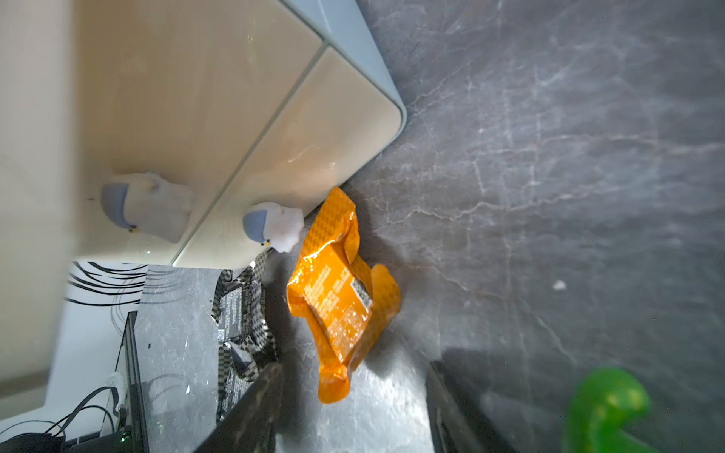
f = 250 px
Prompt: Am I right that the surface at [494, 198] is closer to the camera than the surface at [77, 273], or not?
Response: yes

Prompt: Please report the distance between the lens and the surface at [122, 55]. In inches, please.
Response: 3

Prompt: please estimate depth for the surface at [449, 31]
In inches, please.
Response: 5

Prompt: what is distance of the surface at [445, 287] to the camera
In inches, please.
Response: 4

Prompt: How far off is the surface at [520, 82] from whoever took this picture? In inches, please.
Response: 4

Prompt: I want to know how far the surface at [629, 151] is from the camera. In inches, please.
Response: 3

